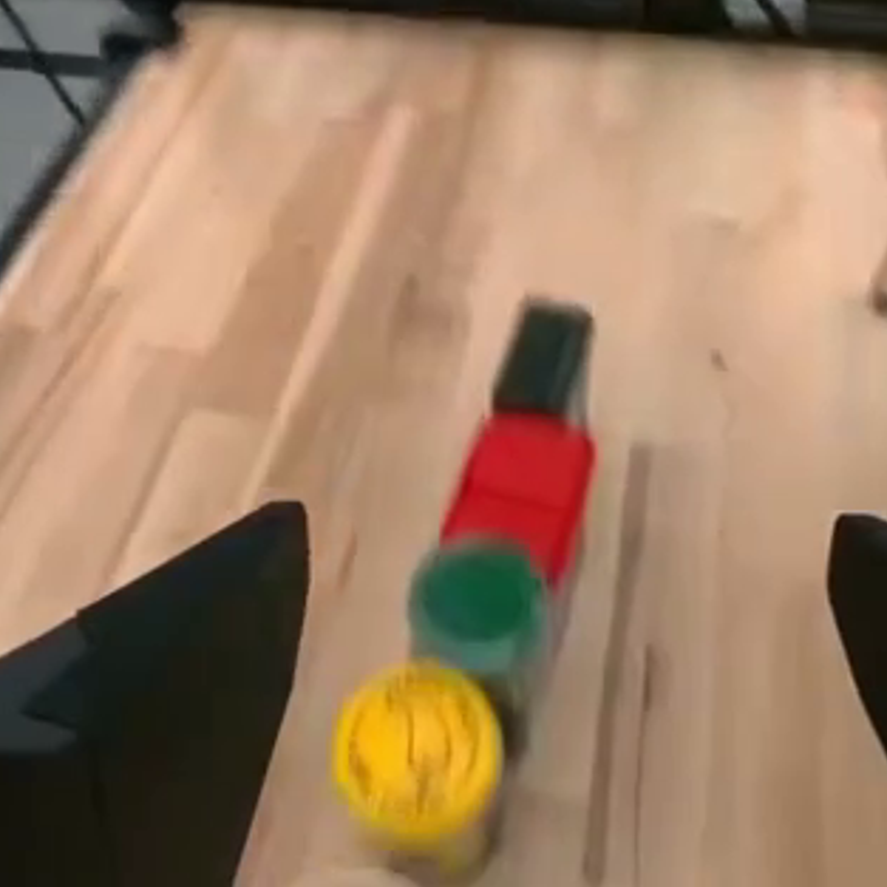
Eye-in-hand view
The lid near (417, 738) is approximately 5 cm in width.
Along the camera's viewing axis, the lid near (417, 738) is 26 cm out.
